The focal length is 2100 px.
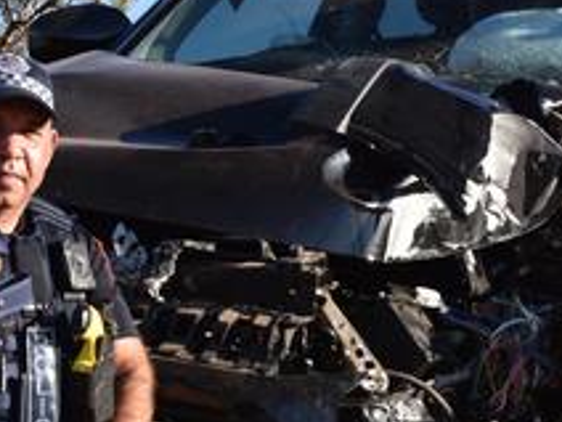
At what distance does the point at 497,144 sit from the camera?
171 inches

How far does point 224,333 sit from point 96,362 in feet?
1.40

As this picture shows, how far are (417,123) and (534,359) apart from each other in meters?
0.55

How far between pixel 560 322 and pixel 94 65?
4.71ft

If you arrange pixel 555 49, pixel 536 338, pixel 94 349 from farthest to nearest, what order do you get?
pixel 555 49 → pixel 536 338 → pixel 94 349

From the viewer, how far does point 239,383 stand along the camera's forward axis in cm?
392

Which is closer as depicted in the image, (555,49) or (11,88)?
(11,88)

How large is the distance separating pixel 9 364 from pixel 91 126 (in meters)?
1.09

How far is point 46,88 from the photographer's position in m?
3.75

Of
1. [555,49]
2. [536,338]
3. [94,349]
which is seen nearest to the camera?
[94,349]

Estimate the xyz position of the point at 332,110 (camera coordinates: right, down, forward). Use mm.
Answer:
(108, -210, 4401)

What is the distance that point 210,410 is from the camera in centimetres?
397

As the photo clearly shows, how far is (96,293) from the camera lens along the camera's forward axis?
3.73m

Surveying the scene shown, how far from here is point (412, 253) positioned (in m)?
4.19

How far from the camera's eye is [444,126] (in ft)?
14.4

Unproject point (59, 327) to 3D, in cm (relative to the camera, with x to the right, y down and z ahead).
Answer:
(-38, 20, 365)

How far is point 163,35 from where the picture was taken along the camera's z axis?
5890mm

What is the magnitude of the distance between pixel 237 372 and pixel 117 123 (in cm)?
86

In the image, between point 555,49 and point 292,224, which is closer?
point 292,224

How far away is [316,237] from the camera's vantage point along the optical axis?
13.5ft

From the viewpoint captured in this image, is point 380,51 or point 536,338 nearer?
point 536,338

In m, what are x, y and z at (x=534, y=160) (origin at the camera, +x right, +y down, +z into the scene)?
(0.53, -0.11, 4.42)

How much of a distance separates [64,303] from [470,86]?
1700 mm
